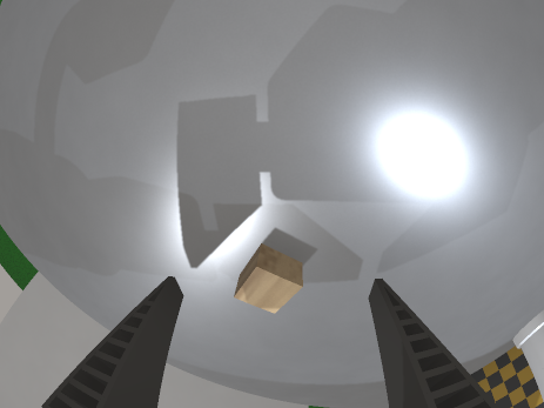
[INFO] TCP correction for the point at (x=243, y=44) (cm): 1 left, 10 up
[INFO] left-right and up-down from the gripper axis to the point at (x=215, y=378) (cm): 8 left, 19 down
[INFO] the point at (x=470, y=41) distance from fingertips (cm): 14
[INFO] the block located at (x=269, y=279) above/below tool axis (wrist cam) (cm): 1 up
